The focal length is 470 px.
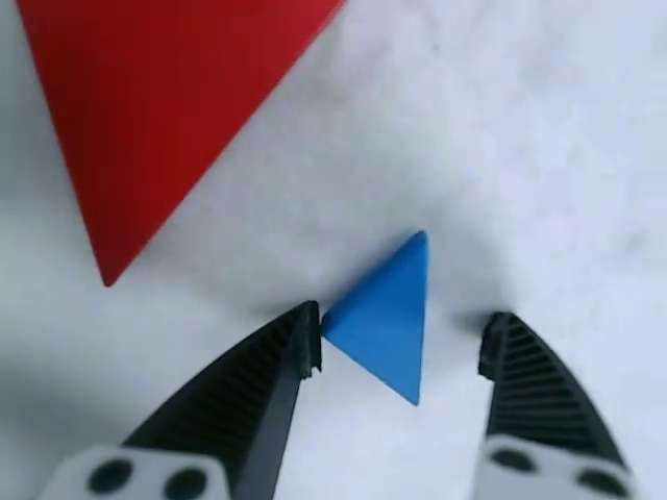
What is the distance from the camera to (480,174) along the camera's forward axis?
0.102m

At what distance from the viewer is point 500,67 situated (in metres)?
0.092

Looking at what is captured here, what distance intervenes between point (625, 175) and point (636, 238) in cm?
1.6

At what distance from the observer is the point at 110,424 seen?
0.467 feet

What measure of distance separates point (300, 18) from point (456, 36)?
0.098ft

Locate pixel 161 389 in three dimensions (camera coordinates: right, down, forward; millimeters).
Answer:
(-52, 40, 135)

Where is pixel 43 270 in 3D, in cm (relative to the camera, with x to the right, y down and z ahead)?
(-7.6, 0.5, 11.9)

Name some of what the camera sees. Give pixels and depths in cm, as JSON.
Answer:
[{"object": "red triangle", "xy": [147, 104], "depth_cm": 9.5}, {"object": "small blue triangle", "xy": [388, 326], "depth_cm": 11.6}]

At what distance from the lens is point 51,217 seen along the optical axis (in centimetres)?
11.2

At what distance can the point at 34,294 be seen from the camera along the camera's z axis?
0.401 feet

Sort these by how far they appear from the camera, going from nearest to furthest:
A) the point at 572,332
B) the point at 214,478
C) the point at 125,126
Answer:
1. the point at 214,478
2. the point at 125,126
3. the point at 572,332

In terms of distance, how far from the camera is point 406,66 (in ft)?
0.305

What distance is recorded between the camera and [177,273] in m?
0.117

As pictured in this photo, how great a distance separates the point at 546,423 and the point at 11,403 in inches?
5.82

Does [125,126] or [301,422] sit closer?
[125,126]

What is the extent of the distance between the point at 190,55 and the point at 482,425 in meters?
0.119

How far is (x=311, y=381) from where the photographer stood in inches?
5.12
